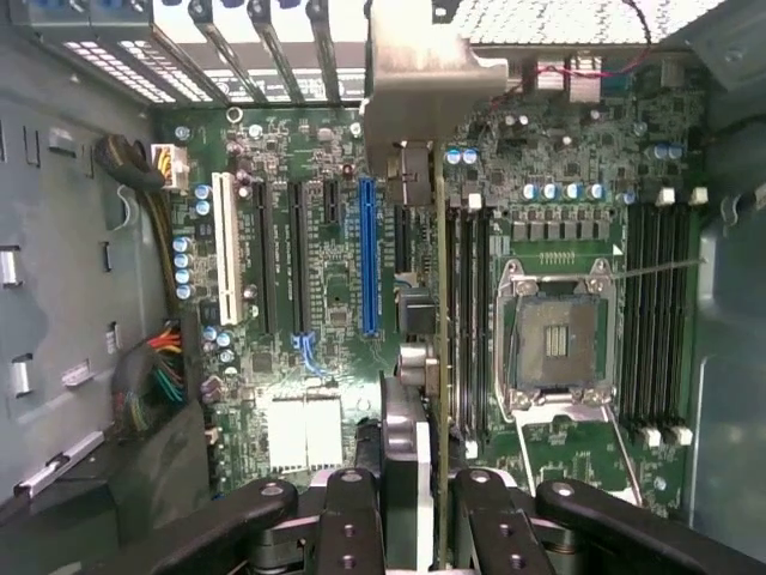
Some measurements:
* **the processor socket est. width (centimetres):** 7.7
* **measured depth of the processor socket (centimetres):** 29.4
